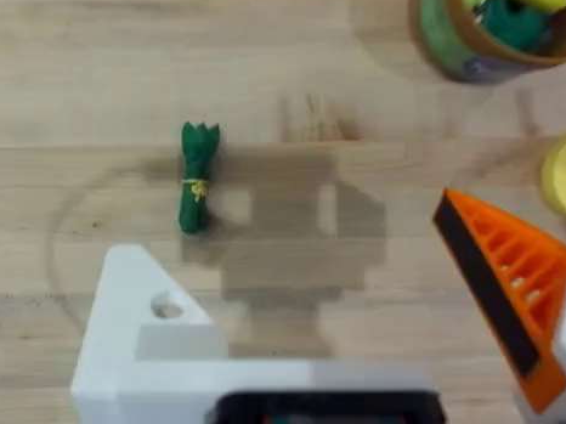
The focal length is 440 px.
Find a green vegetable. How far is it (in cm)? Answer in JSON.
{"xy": [194, 177], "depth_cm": 40.8}
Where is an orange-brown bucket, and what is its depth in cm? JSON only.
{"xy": [482, 34], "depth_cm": 34.3}
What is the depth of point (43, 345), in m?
0.411
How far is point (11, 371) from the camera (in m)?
0.409
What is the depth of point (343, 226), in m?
0.420
